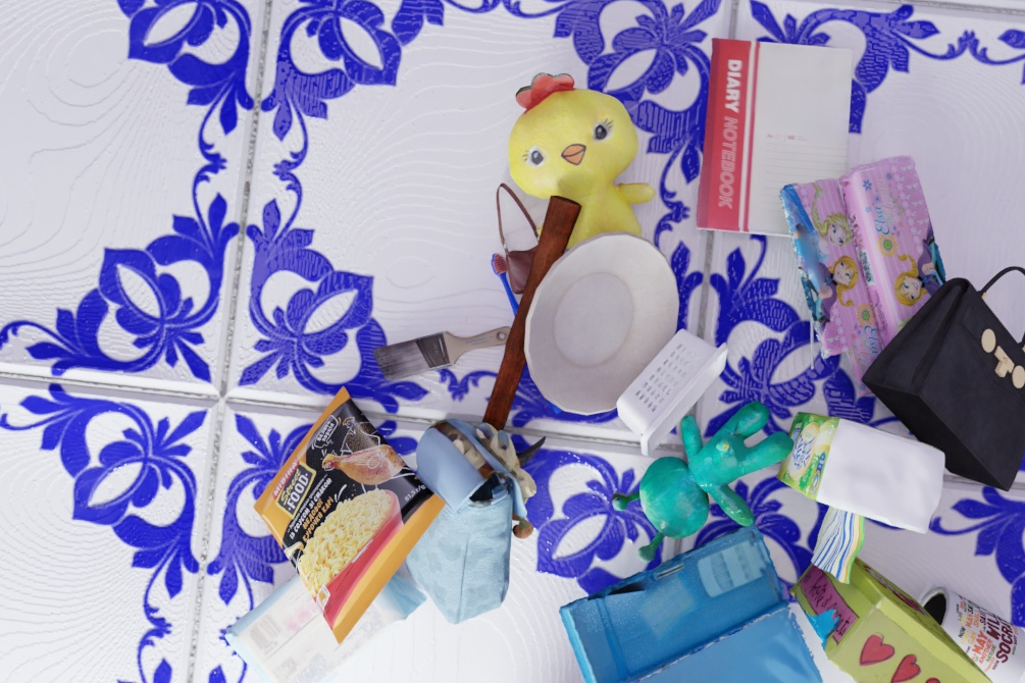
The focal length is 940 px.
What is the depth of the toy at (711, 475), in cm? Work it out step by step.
Edges: (610, 503), (793, 441)
True size ≈ 19.5 cm
Size in the image = √((793 − 610)² + (503 − 441)²) = 193 px
Depth = focal length × true size ÷ size in the image = 940 × 19.5 ÷ 193 = 95.0 cm
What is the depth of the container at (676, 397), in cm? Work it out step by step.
Edges: (727, 345), (640, 447)
True size ≈ 13.5 cm
Size in the image = √((727 − 640)² + (447 − 345)²) = 134 px
Depth = focal length × true size ÷ size in the image = 940 × 13.5 ÷ 134 = 94.7 cm
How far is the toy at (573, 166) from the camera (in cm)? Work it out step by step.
Edges: (571, 76), (571, 247)
True size ≈ 17.5 cm
Size in the image = 247 − 76 = 171 px
Depth = focal length × true size ÷ size in the image = 940 × 17.5 ÷ 171 = 96.2 cm
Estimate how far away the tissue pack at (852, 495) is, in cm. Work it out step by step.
Edges: (843, 419), (843, 582)
True size ≈ 15.6 cm
Size in the image = 582 − 419 = 163 px
Depth = focal length × true size ÷ size in the image = 940 × 15.6 ÷ 163 = 90.0 cm
